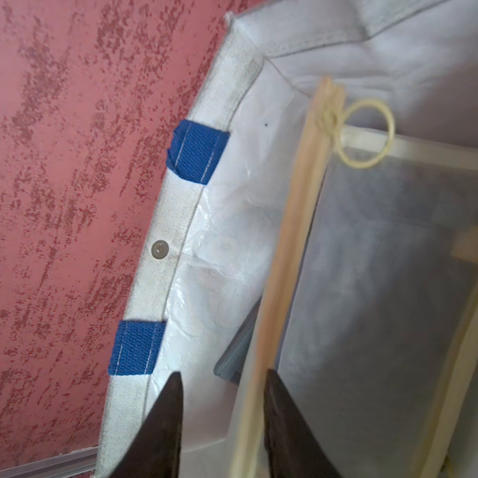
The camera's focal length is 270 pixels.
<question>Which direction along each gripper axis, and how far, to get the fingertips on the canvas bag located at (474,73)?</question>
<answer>0.118 m to the right, 0.094 m up and 0.080 m forward</answer>
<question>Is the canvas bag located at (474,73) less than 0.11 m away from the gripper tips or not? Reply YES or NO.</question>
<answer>NO</answer>
